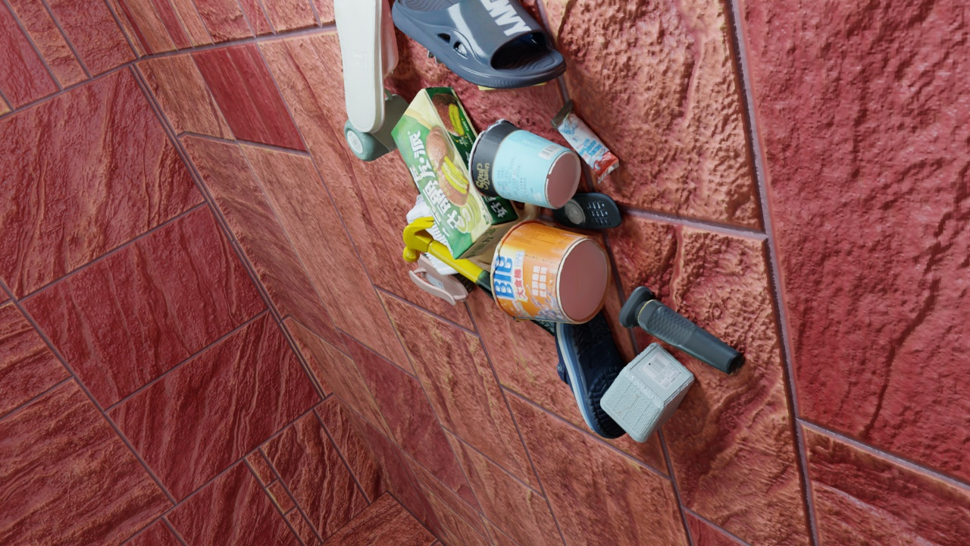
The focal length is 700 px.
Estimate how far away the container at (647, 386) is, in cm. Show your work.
Endpoints: (616, 423), (678, 361)
Actual span ≈ 12.7 cm
Span in the image = √((678 - 616)² + (423 - 361)²) = 88 px
Depth = focal length × actual span / span in the image = 700 × 12.7 / 88 = 101.0 cm
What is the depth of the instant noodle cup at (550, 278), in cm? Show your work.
Endpoints: (490, 272), (609, 272)
Actual span ≈ 16.8 cm
Span in the image = 609 - 490 = 119 px
Depth = focal length × actual span / span in the image = 700 × 16.8 / 119 = 98.8 cm
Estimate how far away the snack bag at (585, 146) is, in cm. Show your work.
Endpoints: (559, 111), (609, 173)
Actual span ≈ 9.9 cm
Span in the image = √((609 - 559)² + (173 - 111)²) = 80 px
Depth = focal length × actual span / span in the image = 700 × 9.9 / 80 = 86.6 cm
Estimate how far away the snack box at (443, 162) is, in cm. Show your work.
Endpoints: (417, 93), (492, 243)
Actual span ≈ 25.3 cm
Span in the image = √((492 - 417)² + (243 - 93)²) = 168 px
Depth = focal length × actual span / span in the image = 700 × 25.3 / 168 = 105.4 cm
